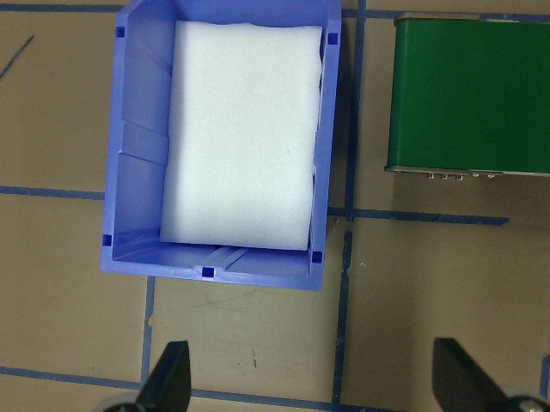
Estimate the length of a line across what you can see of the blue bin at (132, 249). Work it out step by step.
Physical size ~ 20.0 cm
Opposite edges: (110, 130), (331, 145)
Size in pixels = sqrt((331 - 110)**2 + (145 - 130)**2) = 222 px
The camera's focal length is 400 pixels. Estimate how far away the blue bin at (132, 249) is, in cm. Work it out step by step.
Depth = focal length * physical size / size in pixels = 400 * 20.0 / 222 = 36.0 cm
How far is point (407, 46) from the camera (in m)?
0.404
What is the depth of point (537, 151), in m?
0.393
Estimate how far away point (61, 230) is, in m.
0.513
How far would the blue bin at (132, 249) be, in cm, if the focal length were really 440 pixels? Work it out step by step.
Depth = focal length * physical size / size in pixels = 440 * 20.0 / 222 = 39.6 cm
